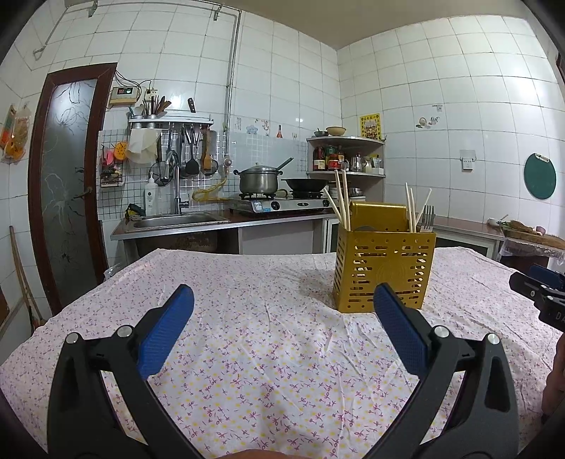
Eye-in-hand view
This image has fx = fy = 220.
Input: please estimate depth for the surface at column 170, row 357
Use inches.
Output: 7.6 in
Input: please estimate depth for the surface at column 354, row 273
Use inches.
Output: 11.8 in
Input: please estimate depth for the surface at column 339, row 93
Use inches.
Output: 86.3 in
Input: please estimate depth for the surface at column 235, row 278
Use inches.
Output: 16.8 in
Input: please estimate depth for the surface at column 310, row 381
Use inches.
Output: 7.1 in
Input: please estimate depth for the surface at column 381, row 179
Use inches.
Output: 76.9 in
